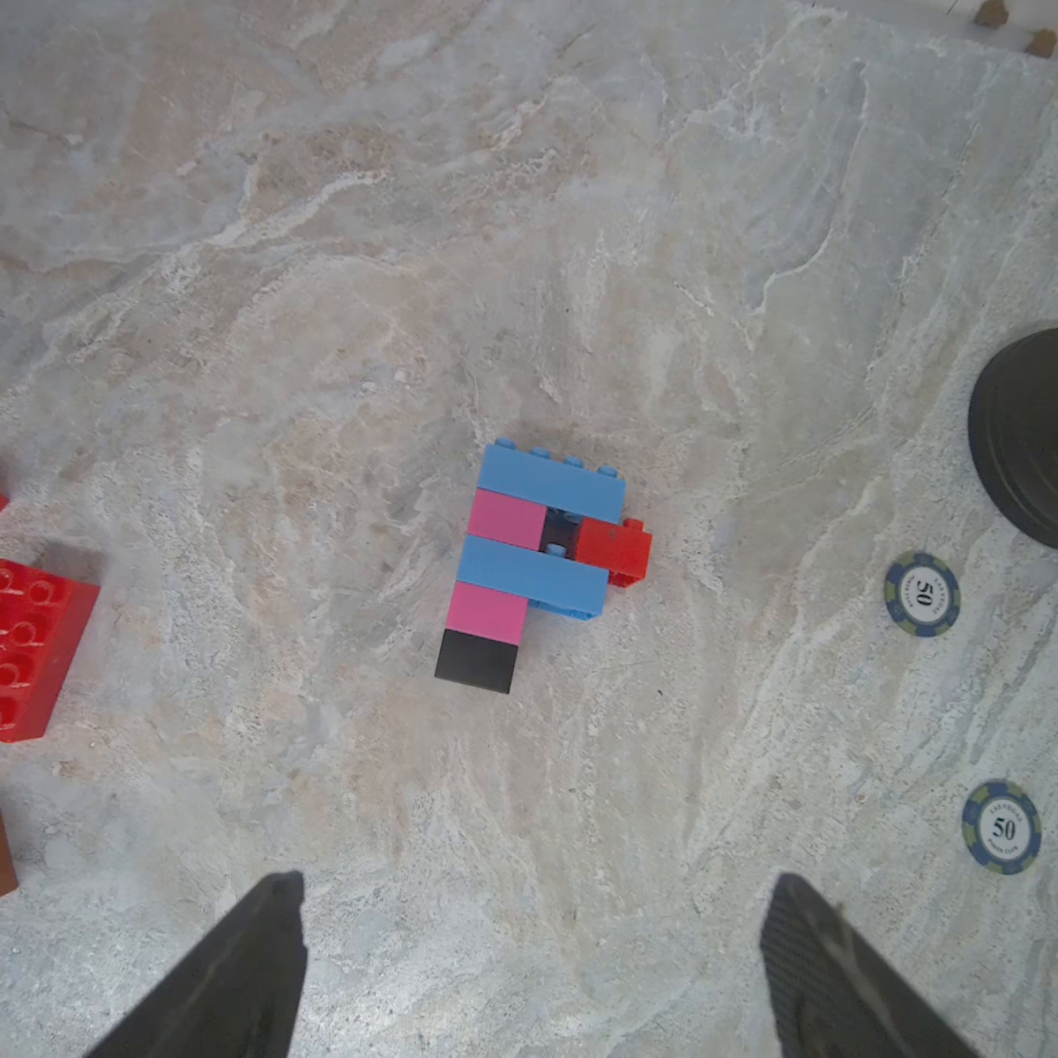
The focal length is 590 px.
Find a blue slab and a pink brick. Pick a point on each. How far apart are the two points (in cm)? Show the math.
Blue slab: pixel (556, 582), depth: about 25.5 cm
Pink brick: pixel (486, 611), depth: about 25.0 cm
Offset across the image: about 3.2 cm
Depth offset = 25.5 - 25.0 = 0.5 cm
Distance = sqrt(offset across the image^2 + depth offset^2) = sqrt(3.2^2 + 0.5^2) = 3.2 cm
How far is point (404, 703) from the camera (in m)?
0.27
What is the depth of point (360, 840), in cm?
26.1
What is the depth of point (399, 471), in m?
0.29
